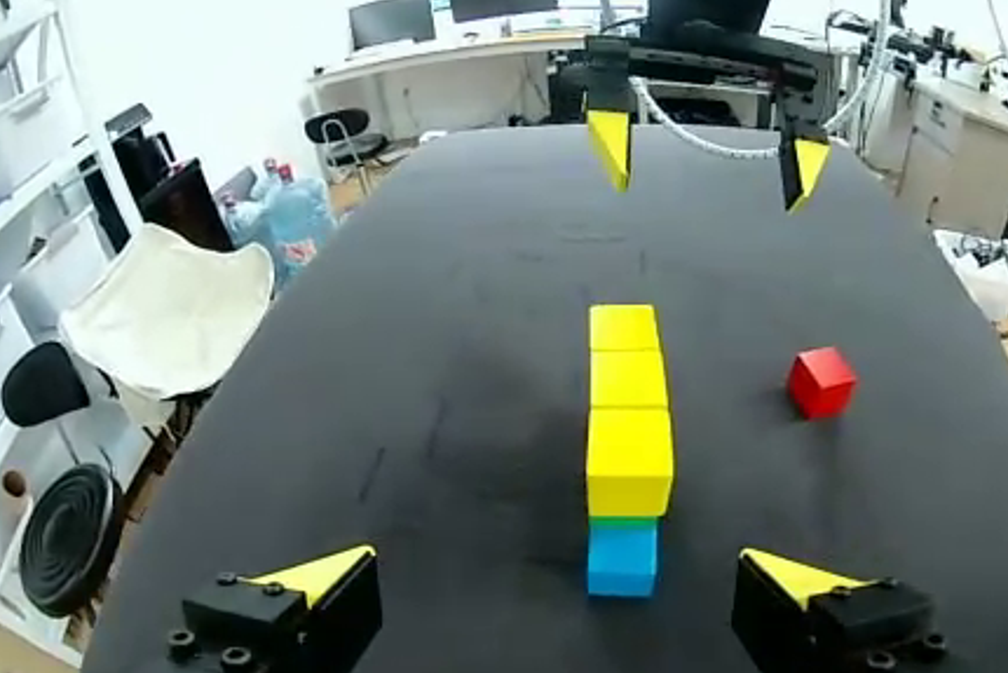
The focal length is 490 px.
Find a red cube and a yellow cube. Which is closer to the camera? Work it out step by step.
Red cube: at (821, 383), depth ≈ 26.3 cm
Yellow cube: at (629, 465), depth ≈ 17.1 cm
Compare the depths: 17.1 < 26.3
Answer: yellow cube
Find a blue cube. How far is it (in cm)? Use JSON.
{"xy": [622, 542], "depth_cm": 20.9}
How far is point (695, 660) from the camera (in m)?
0.19
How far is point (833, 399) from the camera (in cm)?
27.1
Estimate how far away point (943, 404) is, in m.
0.28
